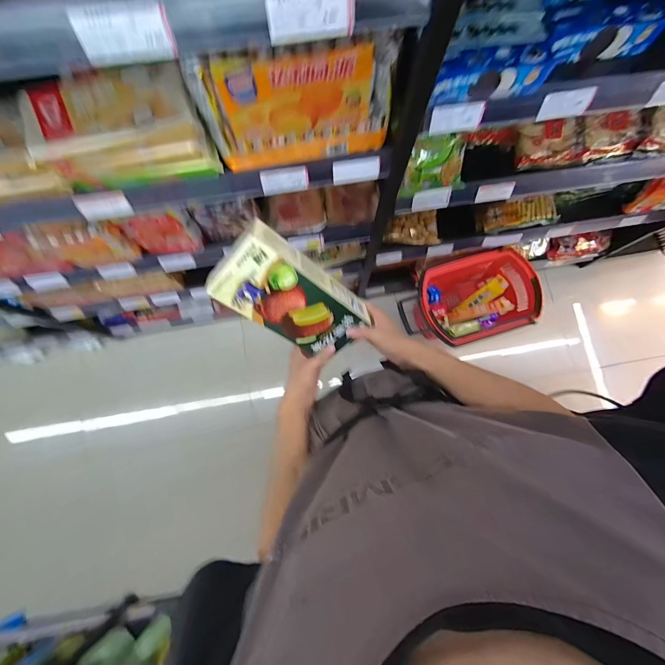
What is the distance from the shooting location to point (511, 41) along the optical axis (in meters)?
0.484

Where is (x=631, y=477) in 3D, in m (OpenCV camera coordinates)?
(0.190, 0.092, 0.192)

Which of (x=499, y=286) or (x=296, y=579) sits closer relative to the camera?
(x=296, y=579)

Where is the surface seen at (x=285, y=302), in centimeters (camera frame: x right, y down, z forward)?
(-6.9, -4.4, 44.2)

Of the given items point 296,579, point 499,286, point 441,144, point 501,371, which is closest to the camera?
point 296,579

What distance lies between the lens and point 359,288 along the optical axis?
54.83 inches

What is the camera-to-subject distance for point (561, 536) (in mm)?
173

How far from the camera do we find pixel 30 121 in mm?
491

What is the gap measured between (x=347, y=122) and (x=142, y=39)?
32.3cm

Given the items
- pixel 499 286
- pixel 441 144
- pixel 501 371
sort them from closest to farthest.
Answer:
pixel 441 144
pixel 499 286
pixel 501 371

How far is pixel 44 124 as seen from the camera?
49.3cm

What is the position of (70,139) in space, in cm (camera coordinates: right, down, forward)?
(-40.9, -30.1, 47.3)

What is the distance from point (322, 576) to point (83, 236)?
0.848 m

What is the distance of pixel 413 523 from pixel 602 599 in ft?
0.343

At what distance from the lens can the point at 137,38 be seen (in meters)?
0.348

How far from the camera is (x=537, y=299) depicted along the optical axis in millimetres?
1212

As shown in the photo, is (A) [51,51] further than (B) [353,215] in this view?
No

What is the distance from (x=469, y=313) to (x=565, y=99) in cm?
83.1

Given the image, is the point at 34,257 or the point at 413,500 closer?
the point at 413,500

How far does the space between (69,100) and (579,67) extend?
2.934 ft

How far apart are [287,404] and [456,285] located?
1167 millimetres

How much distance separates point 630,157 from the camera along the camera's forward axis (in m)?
0.803

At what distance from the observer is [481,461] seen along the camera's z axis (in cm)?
24.2
